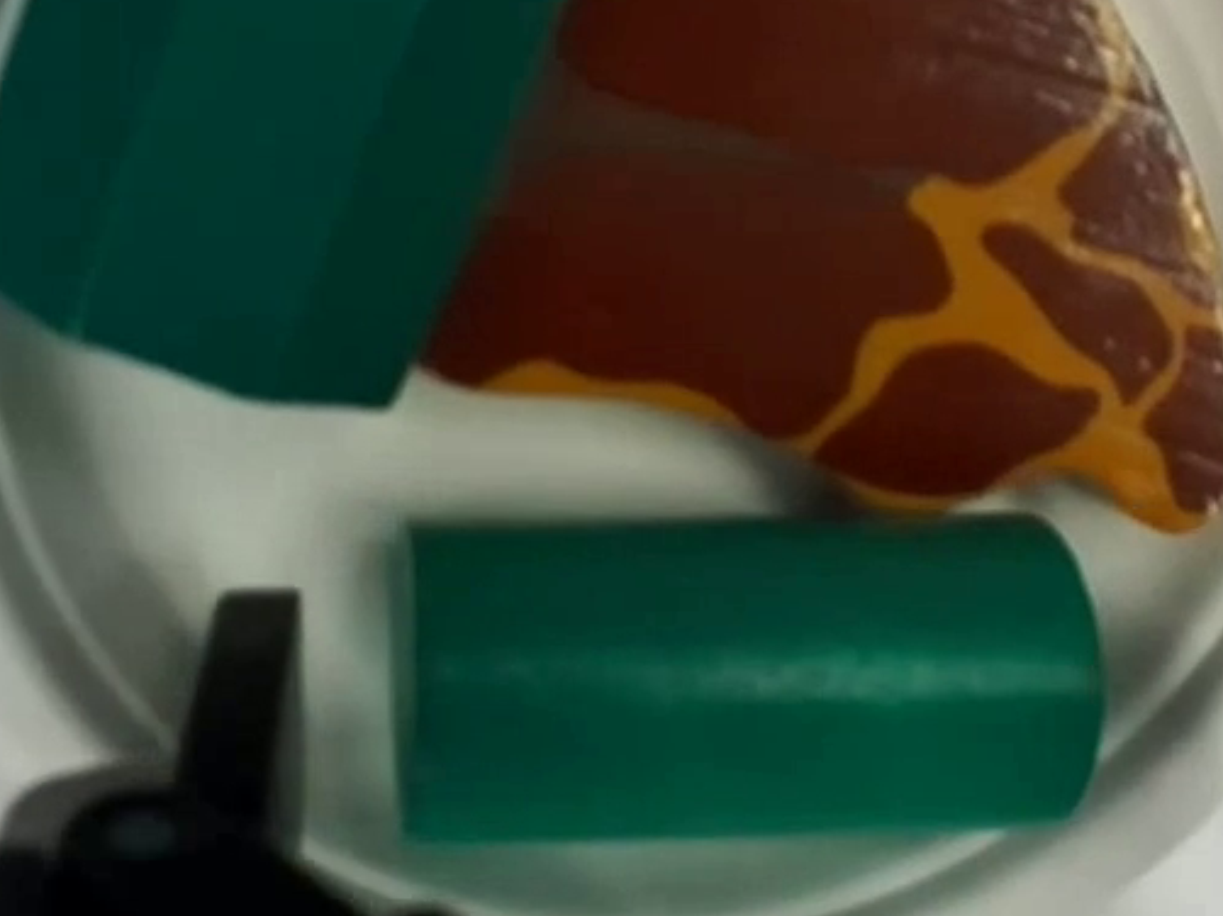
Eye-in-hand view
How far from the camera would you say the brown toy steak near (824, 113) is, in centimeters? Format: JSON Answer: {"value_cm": 16.3}
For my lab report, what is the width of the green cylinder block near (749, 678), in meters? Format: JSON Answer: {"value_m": 0.030}
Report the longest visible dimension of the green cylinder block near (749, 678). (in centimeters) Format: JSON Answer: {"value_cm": 6.6}
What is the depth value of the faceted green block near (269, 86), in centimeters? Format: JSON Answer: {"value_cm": 13.7}
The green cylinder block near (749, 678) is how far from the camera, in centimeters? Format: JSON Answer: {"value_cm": 16.3}
